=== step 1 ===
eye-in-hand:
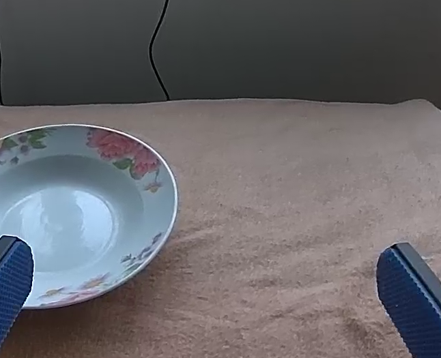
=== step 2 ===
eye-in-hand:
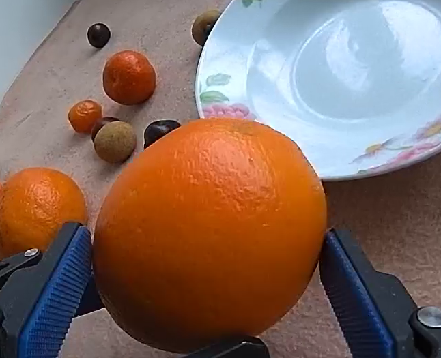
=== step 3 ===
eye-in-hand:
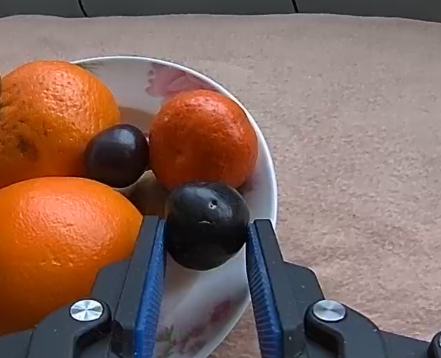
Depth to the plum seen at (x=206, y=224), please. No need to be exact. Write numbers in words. twelve centimetres
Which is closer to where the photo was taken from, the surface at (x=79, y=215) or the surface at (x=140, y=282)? the surface at (x=140, y=282)
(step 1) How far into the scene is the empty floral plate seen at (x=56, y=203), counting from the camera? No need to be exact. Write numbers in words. thirty centimetres
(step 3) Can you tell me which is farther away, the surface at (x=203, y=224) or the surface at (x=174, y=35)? the surface at (x=174, y=35)
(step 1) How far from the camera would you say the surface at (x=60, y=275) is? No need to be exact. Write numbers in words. twenty-five centimetres
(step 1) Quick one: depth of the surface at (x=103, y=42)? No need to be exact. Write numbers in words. fifty-two centimetres
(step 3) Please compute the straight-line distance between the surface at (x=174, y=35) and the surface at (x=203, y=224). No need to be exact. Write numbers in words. nineteen centimetres
